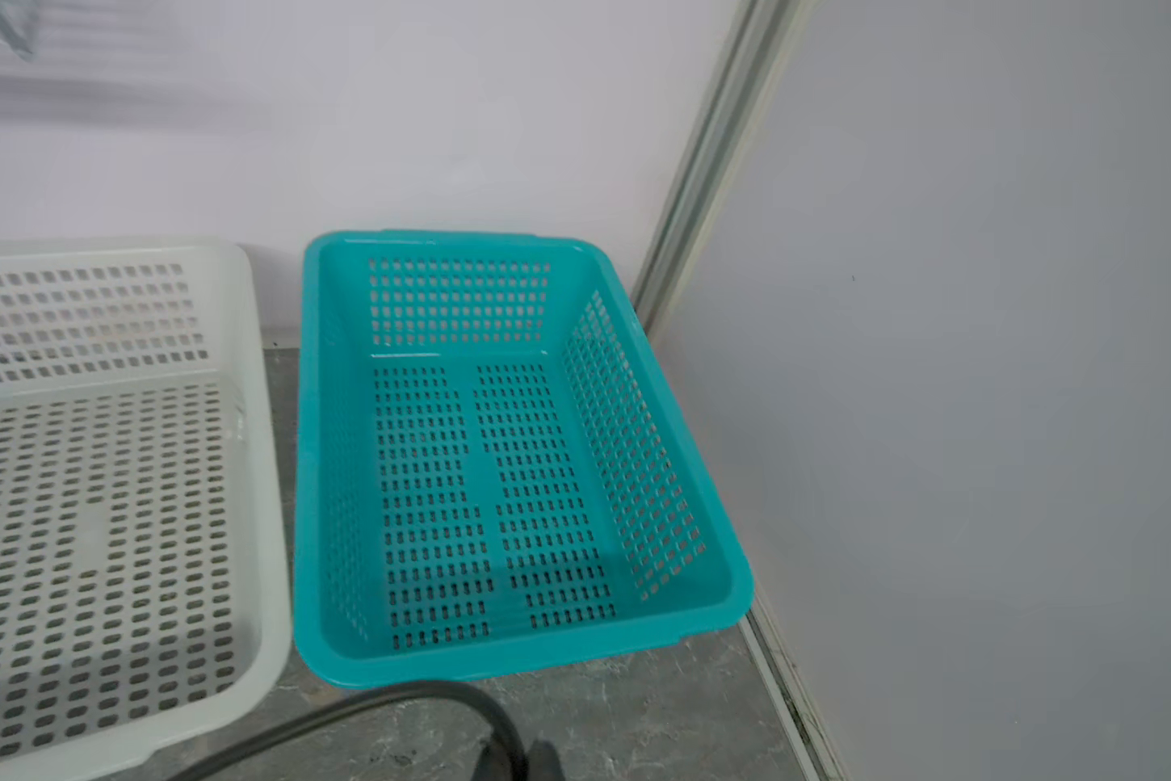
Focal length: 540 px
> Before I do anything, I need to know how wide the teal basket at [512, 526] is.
257 millimetres
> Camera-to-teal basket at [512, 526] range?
440 millimetres
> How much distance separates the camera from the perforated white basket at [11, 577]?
356 millimetres
